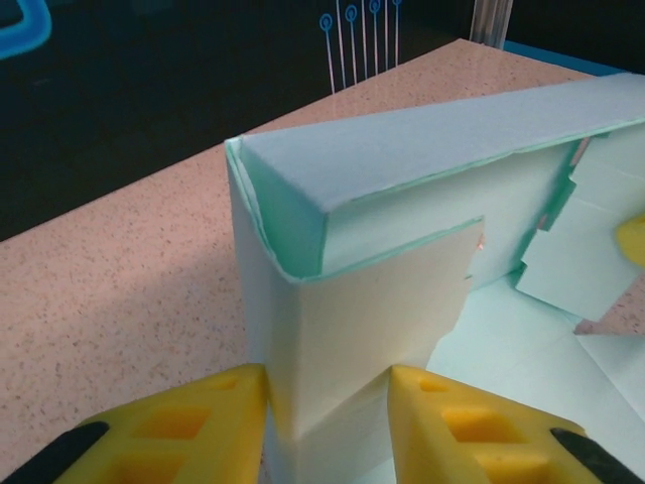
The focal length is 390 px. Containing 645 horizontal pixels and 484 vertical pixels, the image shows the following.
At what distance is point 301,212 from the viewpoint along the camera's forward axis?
0.061 meters

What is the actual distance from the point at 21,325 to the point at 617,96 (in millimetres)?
381

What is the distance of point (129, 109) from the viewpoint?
372 mm

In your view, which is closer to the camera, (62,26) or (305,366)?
(305,366)

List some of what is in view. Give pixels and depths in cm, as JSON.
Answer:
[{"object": "paper box", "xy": [402, 171], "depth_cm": 6.6}]

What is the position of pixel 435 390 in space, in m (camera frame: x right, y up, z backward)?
(0.023, -0.030, -0.078)

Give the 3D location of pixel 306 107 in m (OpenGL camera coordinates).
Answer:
(-0.019, 0.166, -0.487)

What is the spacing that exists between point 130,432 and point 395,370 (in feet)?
0.176

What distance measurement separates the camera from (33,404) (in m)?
0.248

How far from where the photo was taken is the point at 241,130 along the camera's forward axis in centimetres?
45.5

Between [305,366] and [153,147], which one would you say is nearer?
[305,366]

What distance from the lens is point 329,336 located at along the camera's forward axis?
2.81 inches

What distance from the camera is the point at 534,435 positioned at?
0.200 feet

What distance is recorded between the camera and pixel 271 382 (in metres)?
0.089

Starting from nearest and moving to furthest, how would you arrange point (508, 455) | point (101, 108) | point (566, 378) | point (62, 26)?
1. point (508, 455)
2. point (566, 378)
3. point (62, 26)
4. point (101, 108)

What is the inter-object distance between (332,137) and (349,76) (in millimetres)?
468

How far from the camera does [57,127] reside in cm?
34.6
